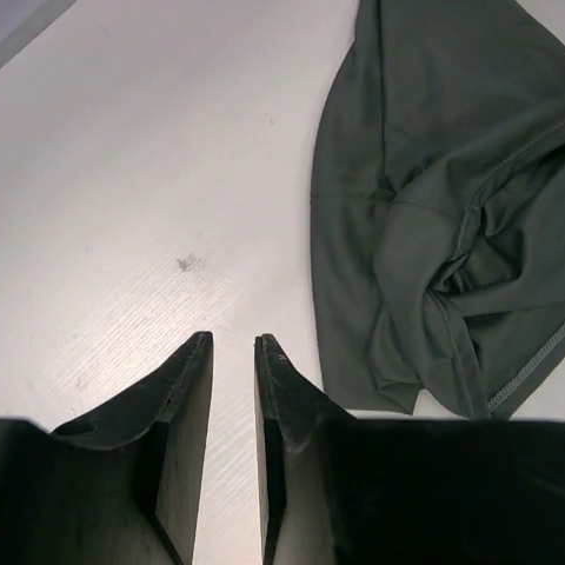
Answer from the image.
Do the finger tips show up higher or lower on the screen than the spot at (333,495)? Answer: higher
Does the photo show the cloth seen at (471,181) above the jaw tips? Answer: yes
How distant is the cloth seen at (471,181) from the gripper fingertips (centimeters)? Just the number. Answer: 24.1
